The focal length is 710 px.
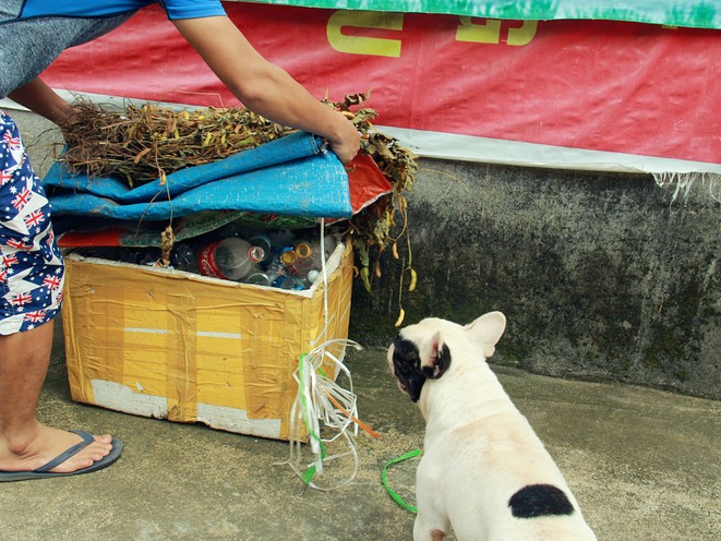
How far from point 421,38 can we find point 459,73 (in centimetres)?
23

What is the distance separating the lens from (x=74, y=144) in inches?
110

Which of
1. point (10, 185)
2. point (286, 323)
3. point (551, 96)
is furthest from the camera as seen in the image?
point (551, 96)

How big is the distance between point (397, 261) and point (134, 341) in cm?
131

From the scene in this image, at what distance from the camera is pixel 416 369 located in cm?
215

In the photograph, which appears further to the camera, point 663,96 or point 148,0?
point 663,96

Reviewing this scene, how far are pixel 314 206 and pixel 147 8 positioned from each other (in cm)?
156

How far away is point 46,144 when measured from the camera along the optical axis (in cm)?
360

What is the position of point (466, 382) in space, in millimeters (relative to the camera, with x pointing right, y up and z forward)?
(312, -329, 2100)

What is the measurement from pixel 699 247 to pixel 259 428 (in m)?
2.10

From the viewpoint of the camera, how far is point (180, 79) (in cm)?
338

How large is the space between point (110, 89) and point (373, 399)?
1.93 m

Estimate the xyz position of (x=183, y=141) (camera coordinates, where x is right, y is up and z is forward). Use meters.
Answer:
(-0.67, 0.49, 2.71)

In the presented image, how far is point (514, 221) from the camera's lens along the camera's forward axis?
3.33 meters

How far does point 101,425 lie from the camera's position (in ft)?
9.37

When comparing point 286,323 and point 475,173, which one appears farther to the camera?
point 475,173

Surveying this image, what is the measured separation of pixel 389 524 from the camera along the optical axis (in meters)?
2.42

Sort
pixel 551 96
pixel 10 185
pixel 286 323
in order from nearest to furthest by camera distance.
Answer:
pixel 10 185 → pixel 286 323 → pixel 551 96

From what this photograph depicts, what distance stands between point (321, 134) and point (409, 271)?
4.13 feet

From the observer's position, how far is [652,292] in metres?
3.30

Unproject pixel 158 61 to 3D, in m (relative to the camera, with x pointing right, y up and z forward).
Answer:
(-0.95, 0.99, 3.39)

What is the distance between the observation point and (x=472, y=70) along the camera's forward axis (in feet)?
10.3
